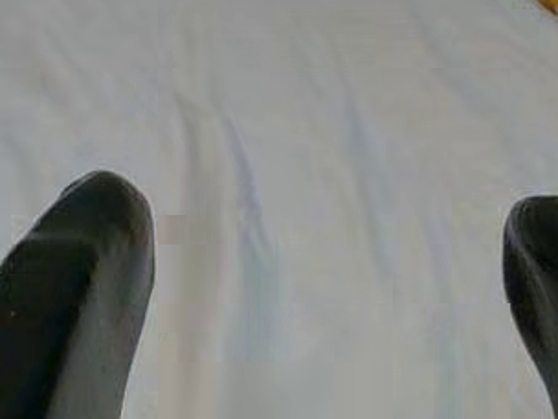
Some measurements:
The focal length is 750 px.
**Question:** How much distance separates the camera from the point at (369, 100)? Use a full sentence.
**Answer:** In camera coordinates, the point at (369, 100) has a depth of 0.515 metres.

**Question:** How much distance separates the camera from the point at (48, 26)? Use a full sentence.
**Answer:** In camera coordinates, the point at (48, 26) has a depth of 0.558 metres.

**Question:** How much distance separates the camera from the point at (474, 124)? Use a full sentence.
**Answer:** In camera coordinates, the point at (474, 124) has a depth of 0.501 metres.

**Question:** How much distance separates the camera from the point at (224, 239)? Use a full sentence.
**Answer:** In camera coordinates, the point at (224, 239) has a depth of 0.368 metres.

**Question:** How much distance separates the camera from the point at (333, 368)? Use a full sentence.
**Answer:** In camera coordinates, the point at (333, 368) has a depth of 0.312 metres.

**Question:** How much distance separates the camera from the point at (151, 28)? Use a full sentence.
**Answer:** In camera coordinates, the point at (151, 28) has a depth of 0.578 metres.

